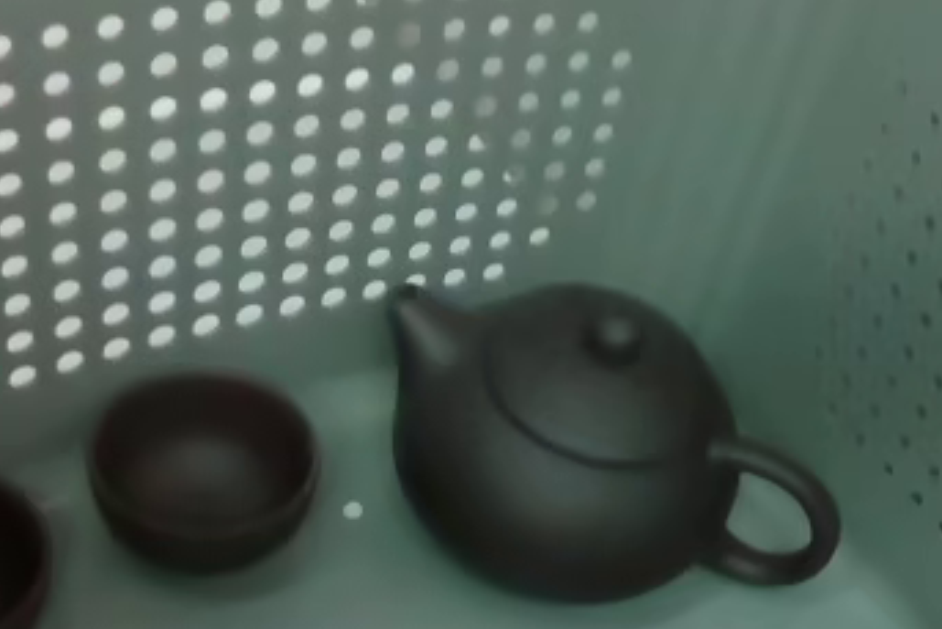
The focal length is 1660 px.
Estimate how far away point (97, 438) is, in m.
0.360
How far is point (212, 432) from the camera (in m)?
0.380
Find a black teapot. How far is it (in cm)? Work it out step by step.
Position in the image: (569, 449)
Endpoints: (396, 443), (756, 443)
Apparent span = 756 - 396 = 360 px
Real span ≈ 8.3 cm
Depth = focal length · real span / apparent span = 1660 · 8.3 / 360 = 38.3 cm
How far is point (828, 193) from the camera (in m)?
0.387
